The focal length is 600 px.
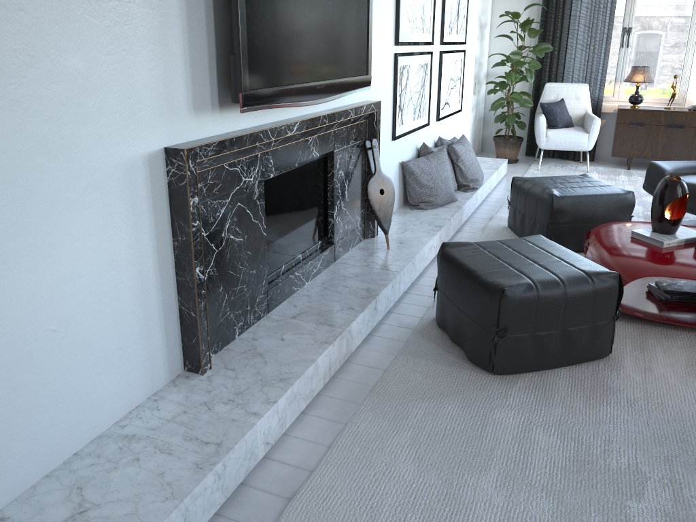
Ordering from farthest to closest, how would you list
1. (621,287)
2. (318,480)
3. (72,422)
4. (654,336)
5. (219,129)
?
1. (654,336)
2. (621,287)
3. (219,129)
4. (318,480)
5. (72,422)

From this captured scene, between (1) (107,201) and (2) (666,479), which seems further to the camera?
(2) (666,479)

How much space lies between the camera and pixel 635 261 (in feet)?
8.93

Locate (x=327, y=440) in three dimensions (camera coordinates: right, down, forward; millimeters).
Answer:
(-65, 657, 1946)

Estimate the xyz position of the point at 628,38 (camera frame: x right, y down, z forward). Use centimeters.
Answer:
(284, -201, 609)

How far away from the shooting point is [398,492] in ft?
5.63

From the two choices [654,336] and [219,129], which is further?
[654,336]

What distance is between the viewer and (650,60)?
242 inches

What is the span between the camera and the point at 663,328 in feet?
8.88

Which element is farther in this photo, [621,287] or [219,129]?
[621,287]

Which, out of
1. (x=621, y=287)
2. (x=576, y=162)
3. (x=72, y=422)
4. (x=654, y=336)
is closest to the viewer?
(x=72, y=422)

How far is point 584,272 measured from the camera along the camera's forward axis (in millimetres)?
2349

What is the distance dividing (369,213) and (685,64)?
4461 mm

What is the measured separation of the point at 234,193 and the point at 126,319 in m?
0.60

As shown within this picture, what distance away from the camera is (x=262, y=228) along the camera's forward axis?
235 centimetres

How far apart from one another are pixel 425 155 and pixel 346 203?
1232 millimetres

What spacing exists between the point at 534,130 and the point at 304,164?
4342mm

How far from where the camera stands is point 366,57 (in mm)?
2891

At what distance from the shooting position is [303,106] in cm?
237

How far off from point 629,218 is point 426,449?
2449mm

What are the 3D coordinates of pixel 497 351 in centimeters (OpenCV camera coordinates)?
(56, 43, 228)

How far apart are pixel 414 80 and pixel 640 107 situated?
326 cm

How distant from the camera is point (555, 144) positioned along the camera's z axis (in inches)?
234
